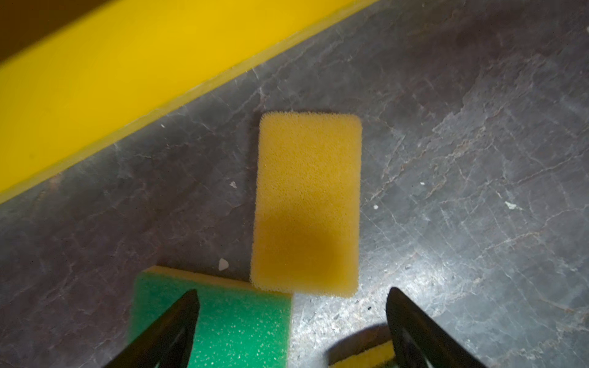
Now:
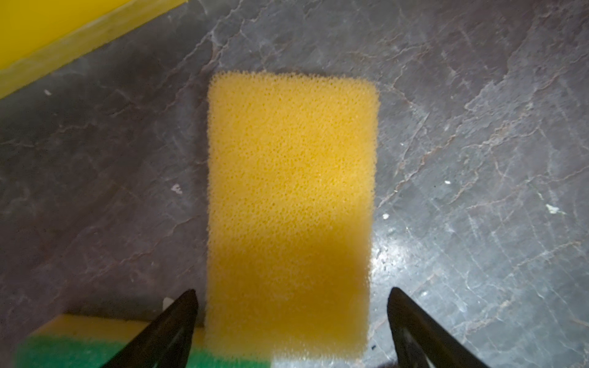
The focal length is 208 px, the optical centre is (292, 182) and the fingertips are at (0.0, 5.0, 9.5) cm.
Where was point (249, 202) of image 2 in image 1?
[281, 188]
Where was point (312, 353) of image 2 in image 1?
[319, 290]
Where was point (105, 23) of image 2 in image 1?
[202, 86]
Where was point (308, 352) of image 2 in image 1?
[317, 289]
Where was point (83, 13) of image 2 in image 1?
[191, 82]
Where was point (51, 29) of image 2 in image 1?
[172, 91]
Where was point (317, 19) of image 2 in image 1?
[326, 77]
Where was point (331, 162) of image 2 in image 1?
[331, 164]
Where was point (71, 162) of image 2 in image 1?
[171, 167]
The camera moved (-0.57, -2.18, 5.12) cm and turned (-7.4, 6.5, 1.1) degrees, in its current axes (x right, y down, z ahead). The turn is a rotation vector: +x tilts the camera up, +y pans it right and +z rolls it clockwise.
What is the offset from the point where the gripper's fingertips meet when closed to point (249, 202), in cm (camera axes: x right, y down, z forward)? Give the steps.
Match in image 1: (281, 188)
Lens distortion: small
With the camera's turn undone = (281, 188) rotated by (7.4, -6.5, -1.1) degrees = (257, 161)
Parallax in y = 161 − 202 = -41 px
Pixels from centre = 161 − 182 = -21 px
Depth = (focal length × move down − pixels from centre × move ahead) / parallax = (208 × (-2.18) − (-21) × 5.12) / (-41) = (-453.44 − (-107.52)) / (-41) = -345.92 / (-41) = 8.4 cm
Right of the camera = (x − centre x) × depth / focal length = (249 − 292) × 8.4 / 208 = -1.7 cm
Down from the camera = (y − centre y) × depth / focal length = (202 − 182) × 8.4 / 208 = 0.8 cm
Offset = (right, down, depth) − fingertips = (-1.7, 0.8, 8.4) − (0.0, 5.0, 9.5) = (-1.7, -4.2, -1.1) cm
Is that point where the fingertips would close? no
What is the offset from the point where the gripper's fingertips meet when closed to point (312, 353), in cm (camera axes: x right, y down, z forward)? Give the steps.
Match in image 1: (319, 290)
Lens distortion: small
With the camera's turn undone = (319, 290) rotated by (7.4, -6.5, -1.1) degrees = (296, 257)
Parallax in y = 257 − 353 = -96 px
Pixels from centre = 257 − 182 = 75 px
Depth = (focal length × move down − pixels from centre × move ahead) / parallax = (208 × (-2.18) − 75 × 5.12) / (-96) = (-453.44 − 384) / (-96) = -837.44 / (-96) = 8.7 cm
Right of the camera ≈ 0.8 cm
Down from the camera ≈ 6.7 cm
Offset = (right, down, depth) − fingertips = (0.8, 6.7, 8.7) − (0.0, 5.0, 9.5) = (0.8, 1.7, -0.8) cm
Is that point where the fingertips would close? maybe
